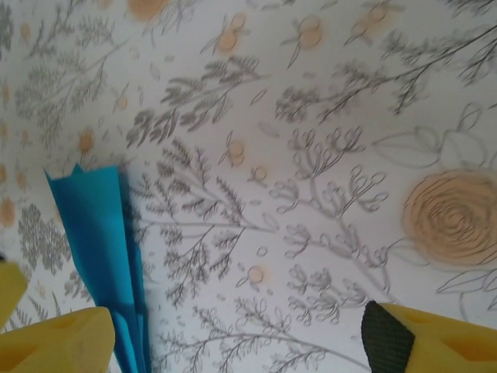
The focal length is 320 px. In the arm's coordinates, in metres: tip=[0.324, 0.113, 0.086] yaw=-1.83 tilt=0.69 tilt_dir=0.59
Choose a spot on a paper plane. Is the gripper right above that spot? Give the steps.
Paper plane: at (100, 235)
Going straight down, the gripper lands at: (319, 268)
Offset right in the image ≈ -0.148 m
Offset up in the image ≈ 0.011 m
Image right, in the arm's axes = (cos(yaw), sin(yaw)) = (cos(-1.83), sin(-1.83)) = (-0.256, -0.967)
Image up, in the arm's axes = (-sin(yaw), cos(yaw)) = (0.967, -0.256)
Move = offset right * image right + offset up * image up = -0.148 * (-0.256, -0.967) + 0.011 * (0.967, -0.256) = (0.049, 0.140) m
Goal = tip + move = (0.324, 0.113) + (0.049, 0.140) = (0.373, 0.253) m
Distance to move = sqrt(0.049^2 + 0.140^2) = 0.148 m
Lined up (within 0.02 m)? 0.148 >= 0.02, so no
